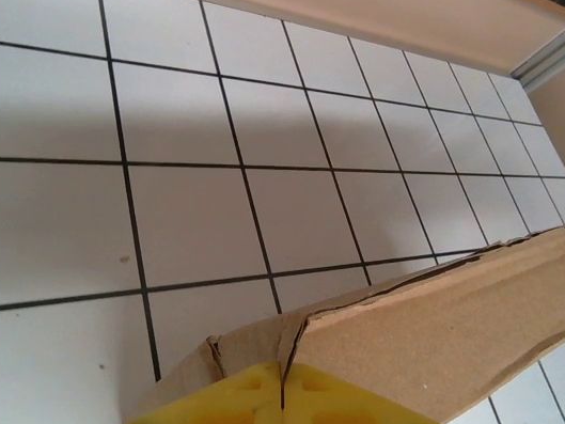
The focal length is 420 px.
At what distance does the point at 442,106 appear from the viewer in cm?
58.9

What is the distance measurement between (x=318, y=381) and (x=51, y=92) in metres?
0.319

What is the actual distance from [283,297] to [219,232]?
0.072 meters

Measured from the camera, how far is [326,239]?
1.247 ft

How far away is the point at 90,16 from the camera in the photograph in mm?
362

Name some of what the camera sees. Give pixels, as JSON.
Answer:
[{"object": "box", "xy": [445, 336]}]

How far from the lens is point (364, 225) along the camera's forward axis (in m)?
0.412

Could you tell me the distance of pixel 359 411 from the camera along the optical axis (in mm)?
70

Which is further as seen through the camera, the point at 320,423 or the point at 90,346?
the point at 90,346

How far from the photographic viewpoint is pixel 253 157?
0.382 metres

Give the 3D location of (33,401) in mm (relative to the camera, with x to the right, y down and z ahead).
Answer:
(-138, 105, 225)

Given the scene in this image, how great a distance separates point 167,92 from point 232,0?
0.553 ft

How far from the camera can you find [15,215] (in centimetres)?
26.3

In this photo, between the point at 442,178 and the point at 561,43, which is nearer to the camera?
the point at 442,178

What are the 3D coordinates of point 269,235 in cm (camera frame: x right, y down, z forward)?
(-1.1, 2.0, 35.2)

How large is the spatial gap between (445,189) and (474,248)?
0.249 feet

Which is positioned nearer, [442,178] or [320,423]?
[320,423]

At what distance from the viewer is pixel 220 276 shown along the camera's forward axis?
0.314 m
